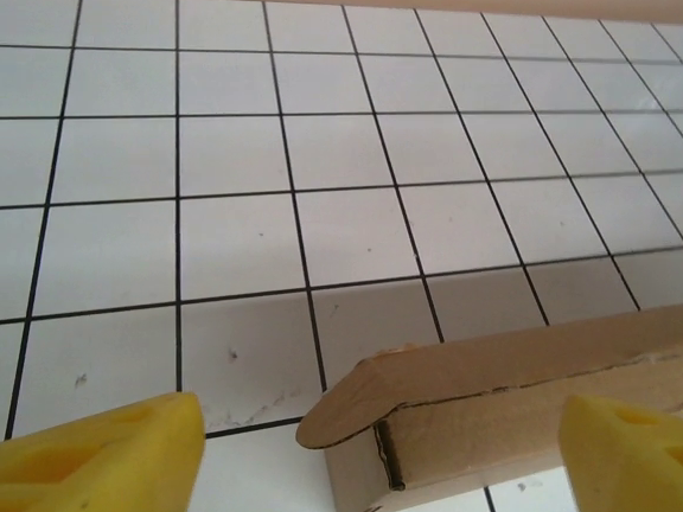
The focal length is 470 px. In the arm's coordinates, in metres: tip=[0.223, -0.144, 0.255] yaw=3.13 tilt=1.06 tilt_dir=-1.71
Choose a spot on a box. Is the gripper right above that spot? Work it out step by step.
Box: at (533, 368)
Going straight down, the gripper lands at: (296, 508)
Gap right in the picture ~ 0.077 m
Gap up in the picture ~ 0.038 m
Picture right, in the arm's axes = (cos(yaw), sin(yaw)) = (cos(3.13), sin(3.13)) = (-1.000, 0.012)
Picture up, in the arm's axes = (-sin(yaw), cos(yaw)) = (-0.012, -1.000)
Move = gap right * picture right + gap up * picture up = 0.077 * (-1.000, 0.012) + 0.038 * (-0.012, -1.000) = (-0.077, -0.037) m
Goal = tip + move = (0.223, -0.144) + (-0.077, -0.037) = (0.146, -0.181) m
Length of the move = sqrt((-0.077)**2 + (-0.037)**2) = 0.085 m
Lined up (within 0.02 m)? 0.085 >= 0.02, so no
